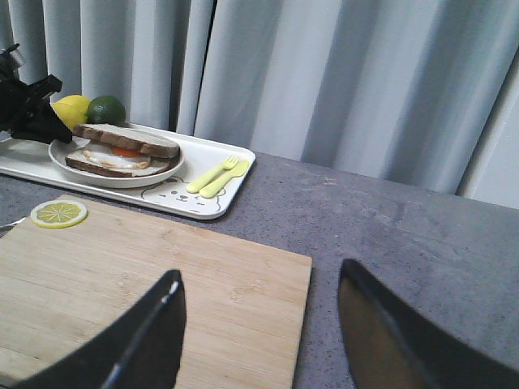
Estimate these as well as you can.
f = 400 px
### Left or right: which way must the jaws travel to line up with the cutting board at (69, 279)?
left

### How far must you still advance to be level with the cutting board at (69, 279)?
8.9 inches

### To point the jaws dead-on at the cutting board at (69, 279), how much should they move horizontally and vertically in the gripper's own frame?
7.2 inches left, then 5.8 inches down

